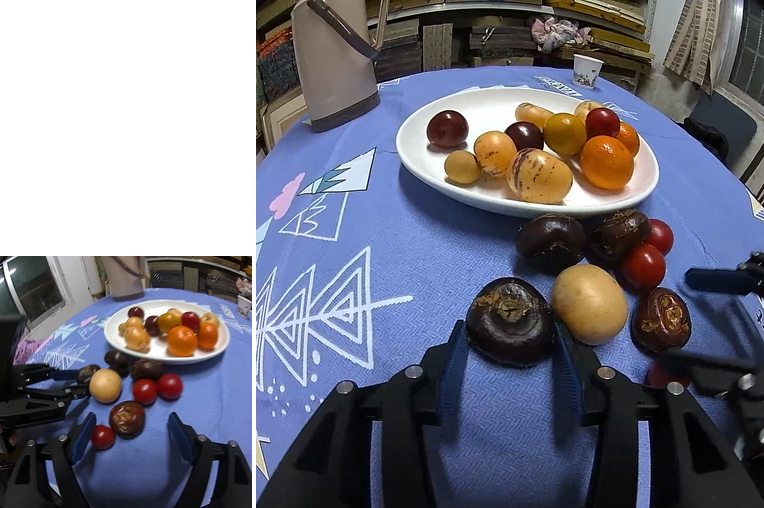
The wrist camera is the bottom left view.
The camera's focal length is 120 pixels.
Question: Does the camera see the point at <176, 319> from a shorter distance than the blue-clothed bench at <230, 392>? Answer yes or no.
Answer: no

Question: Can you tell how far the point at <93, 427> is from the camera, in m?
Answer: about 0.107 metres

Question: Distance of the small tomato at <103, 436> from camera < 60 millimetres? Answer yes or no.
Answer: no

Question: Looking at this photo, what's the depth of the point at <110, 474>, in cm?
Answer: about 10.1 centimetres

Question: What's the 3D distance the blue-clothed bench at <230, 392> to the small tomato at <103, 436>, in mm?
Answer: about 178 millimetres

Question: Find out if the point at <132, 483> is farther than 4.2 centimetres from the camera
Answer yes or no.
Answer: yes

